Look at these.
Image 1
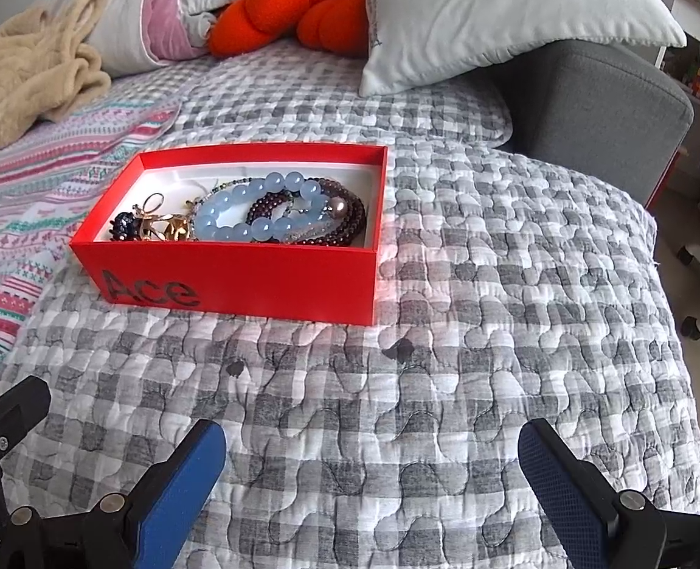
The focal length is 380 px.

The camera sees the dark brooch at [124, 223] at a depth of 19cm.
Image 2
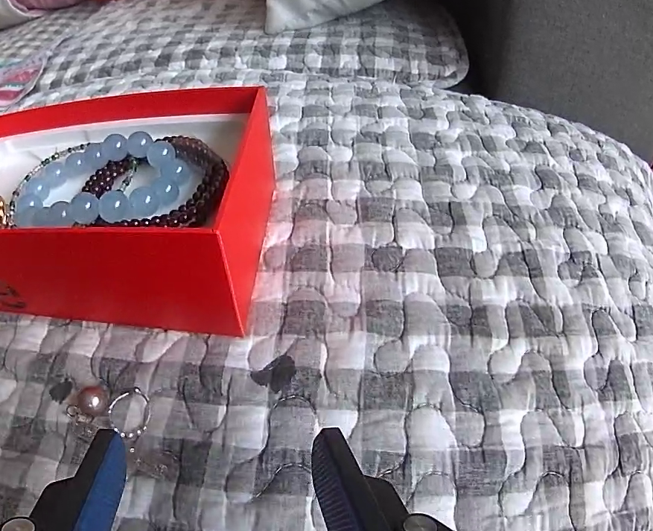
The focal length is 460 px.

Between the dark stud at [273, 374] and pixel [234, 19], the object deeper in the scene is pixel [234, 19].
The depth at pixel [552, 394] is 16cm.
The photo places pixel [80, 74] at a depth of 39cm.
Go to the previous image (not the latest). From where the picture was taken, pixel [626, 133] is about 30cm away.
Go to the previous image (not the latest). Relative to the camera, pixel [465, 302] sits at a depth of 21cm.
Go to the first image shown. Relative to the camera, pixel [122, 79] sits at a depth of 69cm.
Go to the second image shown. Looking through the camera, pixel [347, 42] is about 39cm away.
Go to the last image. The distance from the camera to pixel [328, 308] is 18cm.
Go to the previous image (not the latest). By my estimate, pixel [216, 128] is 38cm from the camera.
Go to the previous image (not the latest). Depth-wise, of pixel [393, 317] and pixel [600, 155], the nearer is pixel [393, 317].
